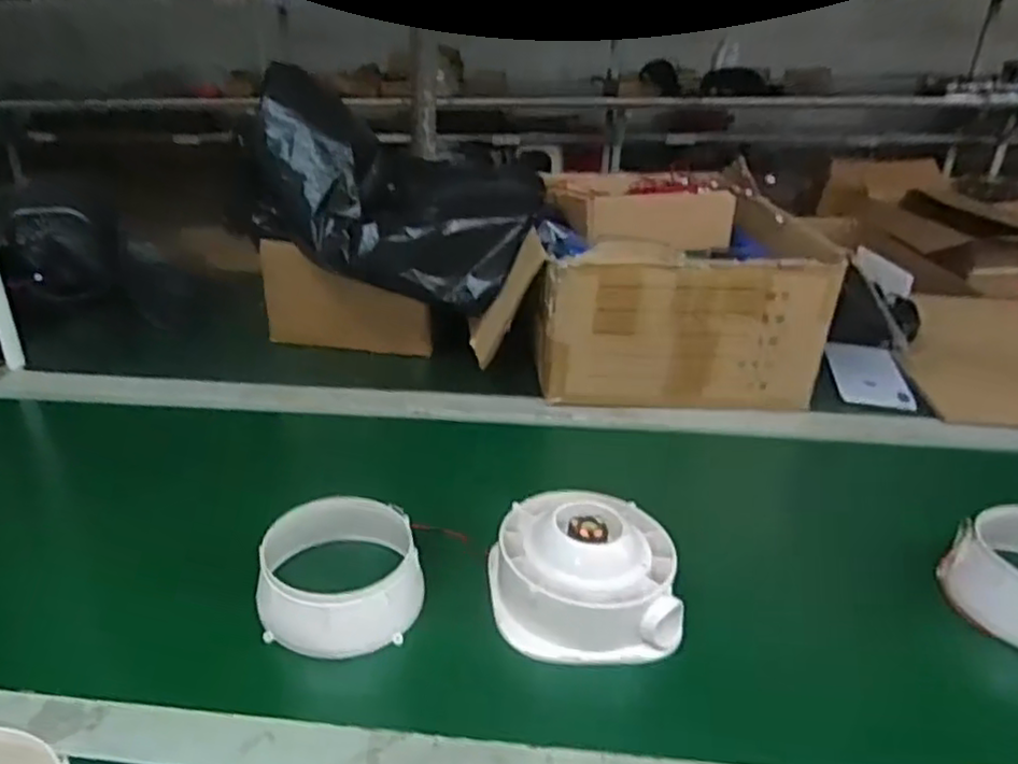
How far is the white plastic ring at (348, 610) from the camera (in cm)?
54.6
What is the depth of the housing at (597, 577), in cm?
55.7
